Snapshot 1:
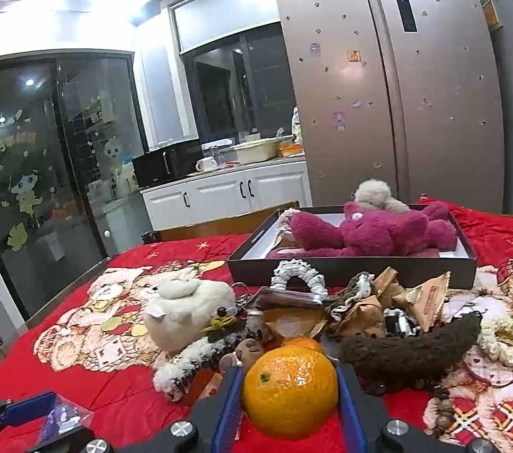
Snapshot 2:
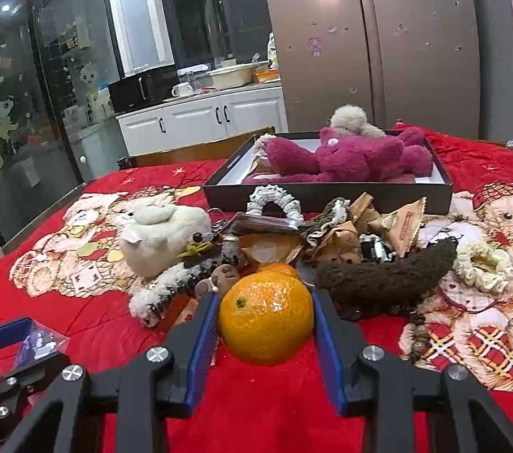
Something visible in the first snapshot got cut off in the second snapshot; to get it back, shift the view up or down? Up
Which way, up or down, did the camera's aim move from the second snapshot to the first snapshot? Up
